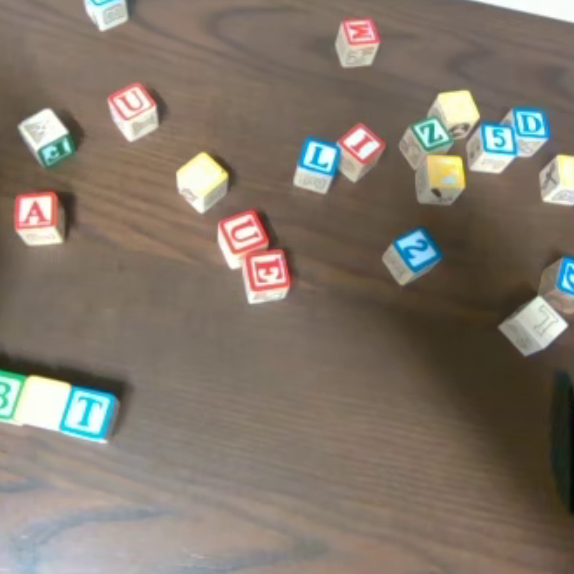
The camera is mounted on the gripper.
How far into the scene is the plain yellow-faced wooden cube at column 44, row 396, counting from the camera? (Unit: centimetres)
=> 37.3 cm
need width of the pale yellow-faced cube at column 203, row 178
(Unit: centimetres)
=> 3.6 cm
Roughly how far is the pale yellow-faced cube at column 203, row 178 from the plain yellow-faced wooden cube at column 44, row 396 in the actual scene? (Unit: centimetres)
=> 19.6 cm
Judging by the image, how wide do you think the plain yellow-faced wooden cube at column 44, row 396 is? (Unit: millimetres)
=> 30 mm
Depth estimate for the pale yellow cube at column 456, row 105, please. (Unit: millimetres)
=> 491 mm
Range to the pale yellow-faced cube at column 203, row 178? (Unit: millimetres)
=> 445 mm
